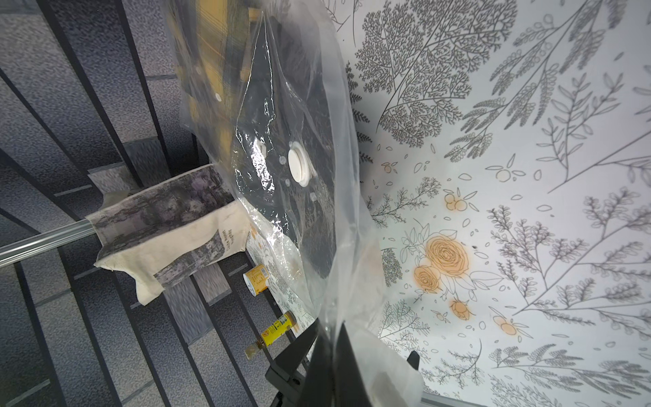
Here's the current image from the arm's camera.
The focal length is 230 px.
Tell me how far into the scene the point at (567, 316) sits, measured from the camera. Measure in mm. Roughly 158 mm from the viewpoint.
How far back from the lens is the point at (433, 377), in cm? 29.2 cm or so.
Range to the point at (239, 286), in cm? Maybe 81.4 cm.
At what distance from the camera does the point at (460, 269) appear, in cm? 20.7 cm, roughly.
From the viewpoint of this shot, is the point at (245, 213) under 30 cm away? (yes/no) no
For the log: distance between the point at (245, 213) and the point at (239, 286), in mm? Best guess: 334 mm.
